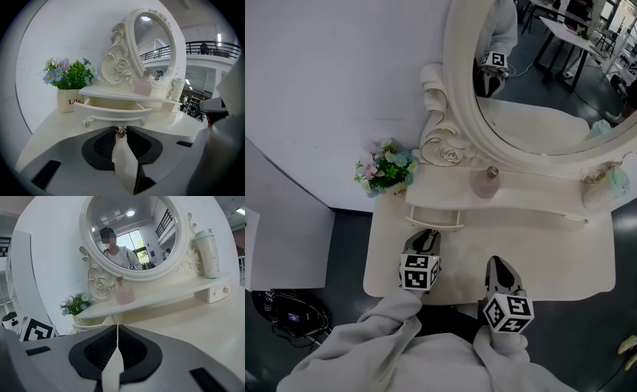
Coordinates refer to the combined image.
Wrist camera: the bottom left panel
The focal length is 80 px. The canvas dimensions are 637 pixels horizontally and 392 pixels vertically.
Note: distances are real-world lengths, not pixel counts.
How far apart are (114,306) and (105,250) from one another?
269 mm

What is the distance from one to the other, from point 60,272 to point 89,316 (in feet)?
1.398

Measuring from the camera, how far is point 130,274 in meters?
0.319

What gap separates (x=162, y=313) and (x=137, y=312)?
0.377 ft

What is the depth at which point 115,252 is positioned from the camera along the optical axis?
0.330 meters

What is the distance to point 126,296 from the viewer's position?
0.919 ft

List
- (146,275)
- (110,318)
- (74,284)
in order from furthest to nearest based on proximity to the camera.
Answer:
(74,284)
(146,275)
(110,318)

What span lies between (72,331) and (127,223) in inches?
25.24

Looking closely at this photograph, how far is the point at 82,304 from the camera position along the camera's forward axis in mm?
361

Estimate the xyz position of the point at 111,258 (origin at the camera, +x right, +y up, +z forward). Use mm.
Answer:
(-49, 165, 331)

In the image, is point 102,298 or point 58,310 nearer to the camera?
point 102,298

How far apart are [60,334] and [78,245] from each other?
93.0 centimetres

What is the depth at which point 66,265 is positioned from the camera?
41.2 centimetres

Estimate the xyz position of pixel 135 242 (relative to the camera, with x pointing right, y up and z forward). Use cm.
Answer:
(6.1, 24.0, 31.1)

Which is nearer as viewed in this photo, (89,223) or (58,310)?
(89,223)

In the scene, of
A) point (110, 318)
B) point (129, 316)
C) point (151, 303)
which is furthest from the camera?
point (129, 316)

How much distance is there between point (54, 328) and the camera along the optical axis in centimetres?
12.2

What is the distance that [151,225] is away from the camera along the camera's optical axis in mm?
276

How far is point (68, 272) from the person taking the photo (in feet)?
1.389

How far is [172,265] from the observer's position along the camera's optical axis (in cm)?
28.3

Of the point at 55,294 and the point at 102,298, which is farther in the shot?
the point at 55,294

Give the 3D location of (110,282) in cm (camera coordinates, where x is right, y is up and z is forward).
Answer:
(-5.6, 5.8, 35.9)
